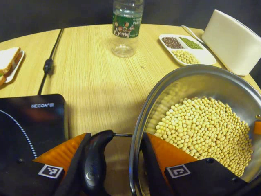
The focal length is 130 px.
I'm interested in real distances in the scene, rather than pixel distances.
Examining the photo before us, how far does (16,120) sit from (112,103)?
0.530 feet

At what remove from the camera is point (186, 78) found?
0.582ft

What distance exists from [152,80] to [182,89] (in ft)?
0.291

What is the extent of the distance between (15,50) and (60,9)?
0.254 meters

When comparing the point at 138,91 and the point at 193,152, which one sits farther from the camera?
the point at 138,91

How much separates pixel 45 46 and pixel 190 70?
1.237 feet

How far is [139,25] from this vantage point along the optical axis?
0.784 ft

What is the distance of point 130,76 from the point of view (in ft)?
0.883

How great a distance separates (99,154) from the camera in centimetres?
11.2

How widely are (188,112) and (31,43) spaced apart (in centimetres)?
48.1

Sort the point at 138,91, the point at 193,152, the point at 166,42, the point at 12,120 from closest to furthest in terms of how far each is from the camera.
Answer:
the point at 12,120, the point at 193,152, the point at 138,91, the point at 166,42

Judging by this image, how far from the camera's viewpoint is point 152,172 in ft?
0.268

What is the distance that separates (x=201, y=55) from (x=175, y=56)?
0.114m

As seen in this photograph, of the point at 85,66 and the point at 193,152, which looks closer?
the point at 193,152

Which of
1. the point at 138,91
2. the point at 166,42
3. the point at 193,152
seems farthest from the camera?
the point at 166,42

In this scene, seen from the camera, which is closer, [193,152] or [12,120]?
[12,120]

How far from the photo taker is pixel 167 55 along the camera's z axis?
1.098 ft

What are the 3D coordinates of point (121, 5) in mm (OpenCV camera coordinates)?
(-12, -203, 192)

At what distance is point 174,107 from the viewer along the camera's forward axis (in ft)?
0.680

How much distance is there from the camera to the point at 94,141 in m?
0.124

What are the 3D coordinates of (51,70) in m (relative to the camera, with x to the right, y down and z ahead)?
(-0.174, -0.065, 0.244)

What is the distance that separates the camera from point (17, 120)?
124 millimetres

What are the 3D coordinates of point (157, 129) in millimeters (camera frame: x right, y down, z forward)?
(41, 53, 185)
